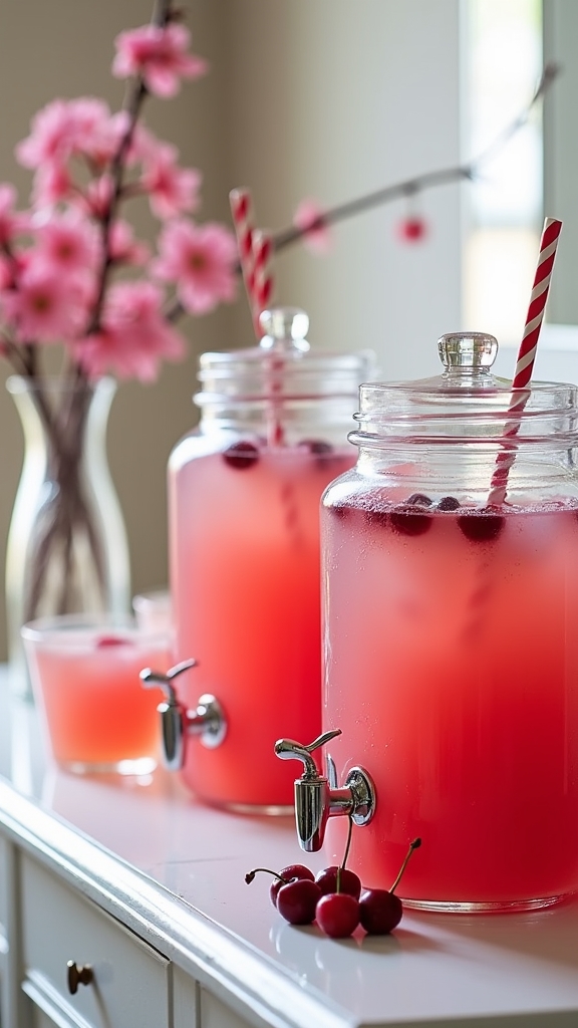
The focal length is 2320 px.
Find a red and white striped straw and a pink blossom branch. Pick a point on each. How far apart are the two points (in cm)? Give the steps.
Red and white striped straw: at (527, 355), depth: about 103.6 cm
Pink blossom branch: at (401, 186), depth: about 159.1 cm
Offset in the image plane: about 15.7 cm
Depth offset = 159.1 - 103.6 = 55.5 cm
Total distance = sqrt(offset in the image plane^2 + depth offset^2) = sqrt(15.7^2 + 55.5^2) = 57.7 cm
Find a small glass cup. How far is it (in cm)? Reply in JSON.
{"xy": [95, 691], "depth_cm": 134.5}
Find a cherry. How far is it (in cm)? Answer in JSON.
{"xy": [338, 897], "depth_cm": 100.6}
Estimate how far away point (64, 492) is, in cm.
157.7
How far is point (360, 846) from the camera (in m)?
1.051
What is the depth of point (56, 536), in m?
1.576
